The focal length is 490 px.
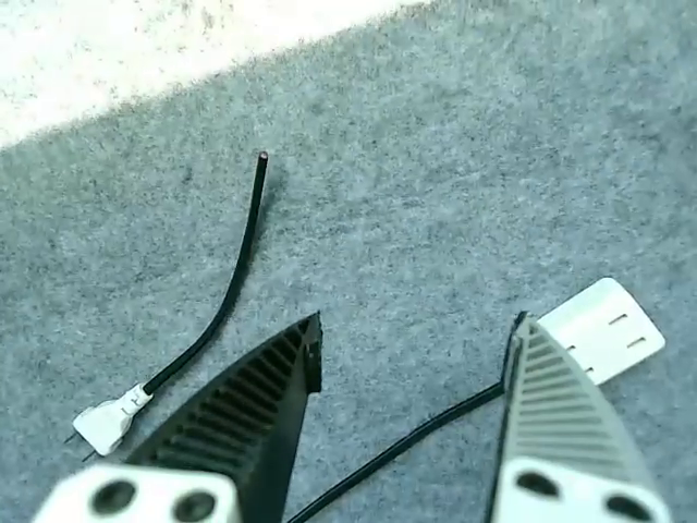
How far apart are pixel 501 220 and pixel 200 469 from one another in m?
0.158

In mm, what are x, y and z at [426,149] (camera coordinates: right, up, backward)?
(31, 46, -200)

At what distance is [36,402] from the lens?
249 millimetres

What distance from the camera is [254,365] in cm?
11.1

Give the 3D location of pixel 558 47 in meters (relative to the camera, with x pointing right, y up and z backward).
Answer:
(0.079, 0.081, -0.186)

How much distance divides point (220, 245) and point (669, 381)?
0.668ft

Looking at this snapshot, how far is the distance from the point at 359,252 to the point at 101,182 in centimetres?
11.8

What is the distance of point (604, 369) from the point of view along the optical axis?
193mm

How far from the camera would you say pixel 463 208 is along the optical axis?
0.668 ft

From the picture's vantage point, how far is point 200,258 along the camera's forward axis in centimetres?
22.1

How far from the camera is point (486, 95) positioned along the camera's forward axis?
192 mm

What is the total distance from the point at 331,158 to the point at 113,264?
4.41 inches

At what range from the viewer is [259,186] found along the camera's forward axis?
0.198 metres

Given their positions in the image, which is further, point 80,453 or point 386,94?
point 80,453

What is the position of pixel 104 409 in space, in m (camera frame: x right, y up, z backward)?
(-0.117, -0.070, -0.235)

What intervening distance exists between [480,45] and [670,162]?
0.086 metres

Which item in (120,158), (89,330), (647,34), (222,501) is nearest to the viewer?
(222,501)

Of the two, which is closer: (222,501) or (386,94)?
(222,501)

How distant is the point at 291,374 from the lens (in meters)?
0.110

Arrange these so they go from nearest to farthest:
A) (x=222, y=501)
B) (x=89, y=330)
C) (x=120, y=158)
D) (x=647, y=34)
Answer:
(x=222, y=501) → (x=647, y=34) → (x=120, y=158) → (x=89, y=330)

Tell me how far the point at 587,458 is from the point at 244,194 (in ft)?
0.549

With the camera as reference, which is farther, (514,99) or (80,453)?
(80,453)

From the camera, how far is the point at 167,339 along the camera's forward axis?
0.763 feet
